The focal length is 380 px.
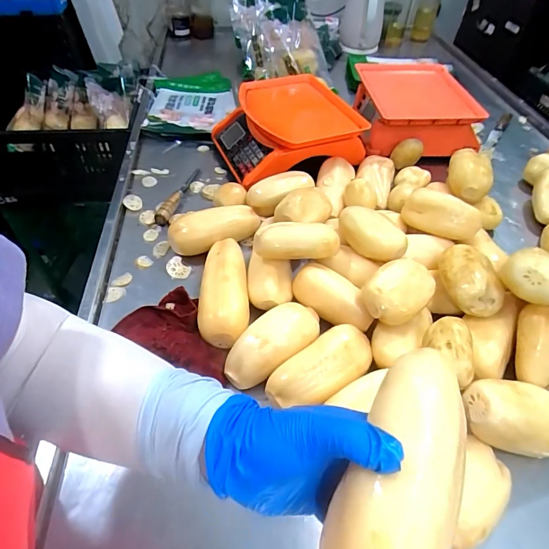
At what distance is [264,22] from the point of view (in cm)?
105.0

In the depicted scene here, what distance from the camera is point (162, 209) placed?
29.05 inches

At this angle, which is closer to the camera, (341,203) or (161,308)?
(161,308)

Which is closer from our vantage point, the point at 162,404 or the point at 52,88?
the point at 162,404

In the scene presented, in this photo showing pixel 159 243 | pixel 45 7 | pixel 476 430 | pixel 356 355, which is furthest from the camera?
pixel 45 7

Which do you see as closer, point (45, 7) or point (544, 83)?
point (45, 7)

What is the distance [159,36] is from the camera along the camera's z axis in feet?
4.960

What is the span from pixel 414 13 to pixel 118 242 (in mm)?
1514

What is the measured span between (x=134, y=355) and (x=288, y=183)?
20.54 inches

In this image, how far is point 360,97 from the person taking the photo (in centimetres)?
100.8

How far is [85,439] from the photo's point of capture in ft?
0.933

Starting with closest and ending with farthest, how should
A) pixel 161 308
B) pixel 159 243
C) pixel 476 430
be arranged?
1. pixel 476 430
2. pixel 161 308
3. pixel 159 243

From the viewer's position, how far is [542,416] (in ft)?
1.446

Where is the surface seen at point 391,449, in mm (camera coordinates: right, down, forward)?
(62, 91, 204)

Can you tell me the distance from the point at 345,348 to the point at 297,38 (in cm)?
89.1

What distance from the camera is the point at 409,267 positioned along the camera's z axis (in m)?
0.550

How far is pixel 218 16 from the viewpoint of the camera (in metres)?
1.472

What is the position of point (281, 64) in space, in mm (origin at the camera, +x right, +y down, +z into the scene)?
(21, -592, 1060)

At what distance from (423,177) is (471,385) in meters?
0.517

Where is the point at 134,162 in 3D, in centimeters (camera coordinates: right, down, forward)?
(-31.9, -25.4, 86.1)

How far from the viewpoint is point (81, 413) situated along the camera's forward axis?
286 millimetres

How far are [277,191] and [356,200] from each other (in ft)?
0.510

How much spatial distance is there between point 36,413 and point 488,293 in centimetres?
53.9
